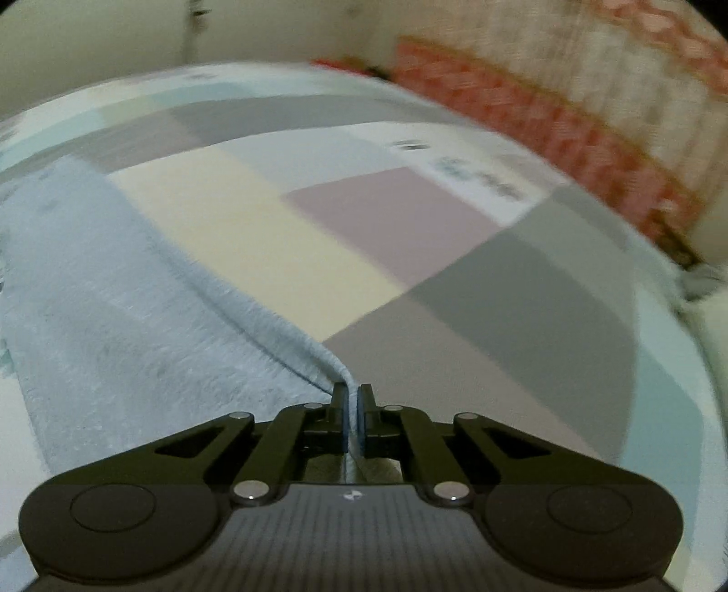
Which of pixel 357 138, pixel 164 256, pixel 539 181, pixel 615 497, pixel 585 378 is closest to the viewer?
pixel 615 497

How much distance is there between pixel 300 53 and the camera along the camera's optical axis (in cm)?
172.2

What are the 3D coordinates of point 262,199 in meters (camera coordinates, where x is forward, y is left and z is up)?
(0.316, 0.092, 0.111)

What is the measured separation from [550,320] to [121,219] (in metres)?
0.42

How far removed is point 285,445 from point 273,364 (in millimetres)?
96

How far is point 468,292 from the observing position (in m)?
0.29

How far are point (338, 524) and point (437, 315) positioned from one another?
0.749 feet

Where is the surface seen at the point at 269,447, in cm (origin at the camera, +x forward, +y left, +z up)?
(7.2, 2.0, -3.0)

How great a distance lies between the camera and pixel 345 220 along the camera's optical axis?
322 mm

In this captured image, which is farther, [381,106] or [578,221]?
[381,106]

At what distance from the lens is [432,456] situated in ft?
0.23

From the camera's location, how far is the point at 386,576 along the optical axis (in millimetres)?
34

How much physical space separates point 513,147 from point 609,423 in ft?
3.10

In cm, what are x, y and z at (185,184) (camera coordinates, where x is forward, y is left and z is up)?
(30.9, 17.8, 13.4)

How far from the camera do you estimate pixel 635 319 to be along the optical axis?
36.0 centimetres

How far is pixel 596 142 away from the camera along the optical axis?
140.4 cm

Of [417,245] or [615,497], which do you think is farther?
[417,245]

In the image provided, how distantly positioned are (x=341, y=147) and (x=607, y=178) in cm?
184.3

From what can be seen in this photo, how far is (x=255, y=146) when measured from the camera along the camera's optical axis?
400mm

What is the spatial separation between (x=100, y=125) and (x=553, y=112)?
208.9 centimetres

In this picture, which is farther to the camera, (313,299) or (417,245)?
(417,245)

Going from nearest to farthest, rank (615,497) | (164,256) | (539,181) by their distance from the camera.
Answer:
(615,497) → (164,256) → (539,181)

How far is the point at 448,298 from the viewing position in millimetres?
279
